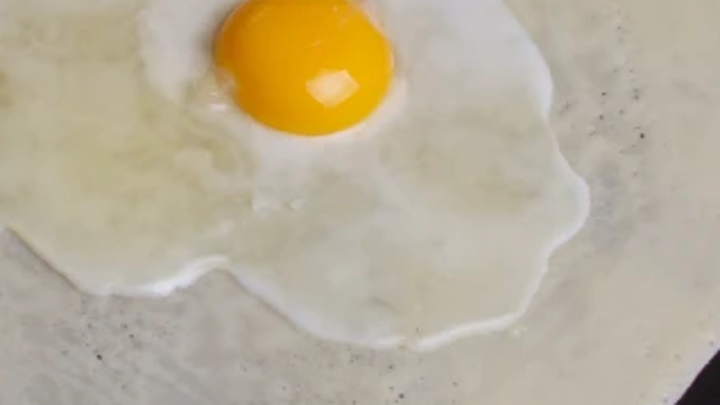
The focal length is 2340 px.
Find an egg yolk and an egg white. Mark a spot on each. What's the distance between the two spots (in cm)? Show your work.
Egg yolk: at (304, 59), depth ≈ 51.4 cm
Egg white: at (211, 177), depth ≈ 51.7 cm
Offset across the image ≈ 3.3 cm
Depth offset = 51.7 − 51.4 = 0.3 cm
Distance = √(offset across the image² + depth offset²) = √(3.3² + 0.3²) = 3.3 cm
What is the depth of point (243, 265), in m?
0.51
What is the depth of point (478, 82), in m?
0.53
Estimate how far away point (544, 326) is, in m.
0.50
